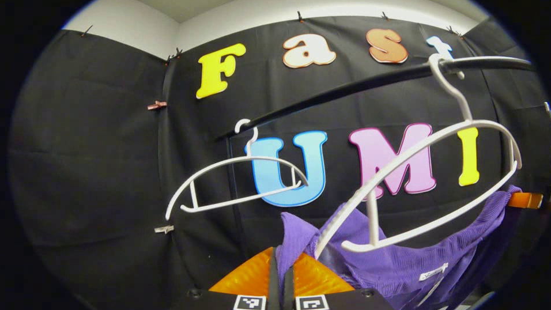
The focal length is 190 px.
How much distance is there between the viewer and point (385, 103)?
580 mm

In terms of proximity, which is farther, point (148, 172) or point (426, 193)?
point (148, 172)

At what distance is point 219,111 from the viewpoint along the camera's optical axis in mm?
760

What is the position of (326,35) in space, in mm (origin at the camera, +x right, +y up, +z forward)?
(229, 635, 662)

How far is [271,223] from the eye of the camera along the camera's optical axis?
707 millimetres

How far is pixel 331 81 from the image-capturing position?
2.153ft

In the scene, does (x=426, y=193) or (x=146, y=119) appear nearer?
(x=426, y=193)

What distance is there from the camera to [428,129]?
0.49m

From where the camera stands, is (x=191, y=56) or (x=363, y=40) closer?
(x=363, y=40)

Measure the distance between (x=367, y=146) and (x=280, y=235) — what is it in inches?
20.95

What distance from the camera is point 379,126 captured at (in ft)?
1.94

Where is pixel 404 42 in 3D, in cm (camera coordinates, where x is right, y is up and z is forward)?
(59.4, 60.7, 53.5)

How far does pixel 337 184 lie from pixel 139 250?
0.94 m

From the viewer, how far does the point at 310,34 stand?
67.8 cm

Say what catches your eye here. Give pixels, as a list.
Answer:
- purple shirt [403,263]
- white hanger [431,182]

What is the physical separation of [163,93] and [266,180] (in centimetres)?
80.2

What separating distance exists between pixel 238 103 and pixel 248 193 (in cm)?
42.7

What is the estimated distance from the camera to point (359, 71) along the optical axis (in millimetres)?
621
